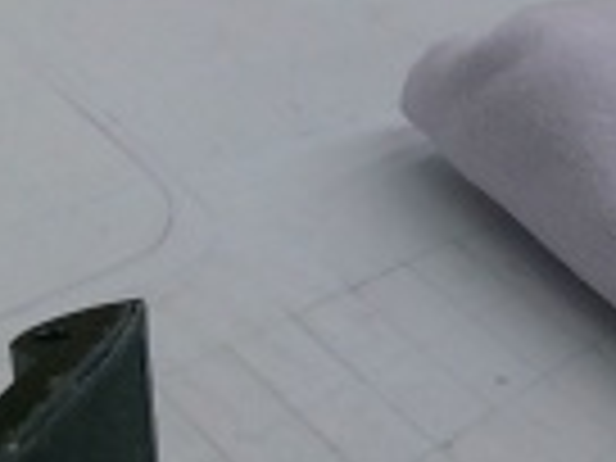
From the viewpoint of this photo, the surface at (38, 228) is 241 mm away.
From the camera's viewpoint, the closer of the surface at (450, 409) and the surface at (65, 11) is the surface at (450, 409).
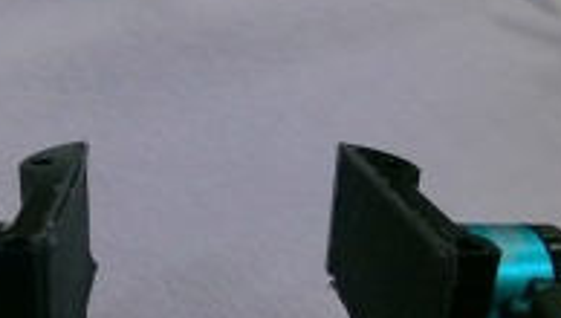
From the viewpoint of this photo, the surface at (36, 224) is 72 mm away.
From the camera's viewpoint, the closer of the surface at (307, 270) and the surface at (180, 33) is the surface at (307, 270).
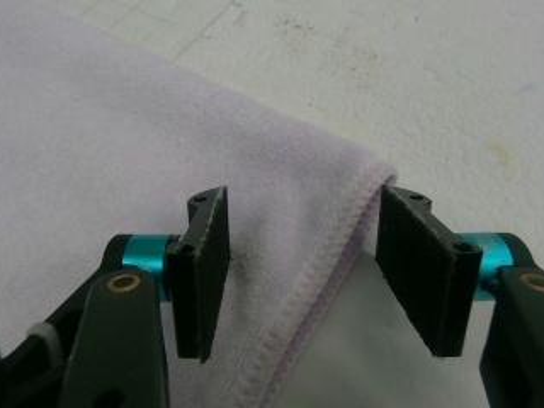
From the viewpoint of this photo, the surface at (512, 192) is 117 mm away.
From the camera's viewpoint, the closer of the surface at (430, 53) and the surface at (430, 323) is the surface at (430, 323).
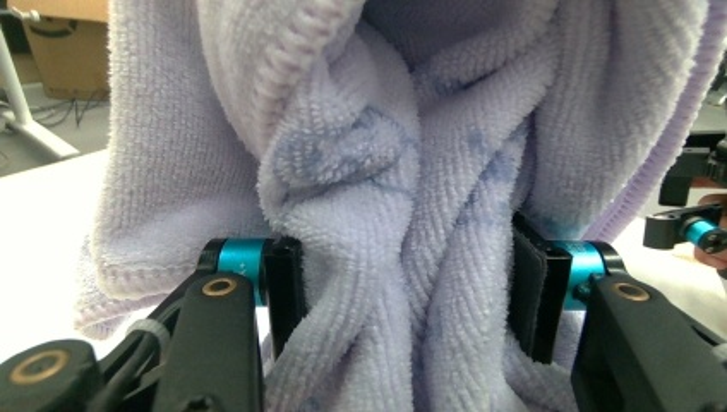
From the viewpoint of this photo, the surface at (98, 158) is 355 mm away.
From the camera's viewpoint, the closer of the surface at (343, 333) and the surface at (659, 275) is the surface at (343, 333).
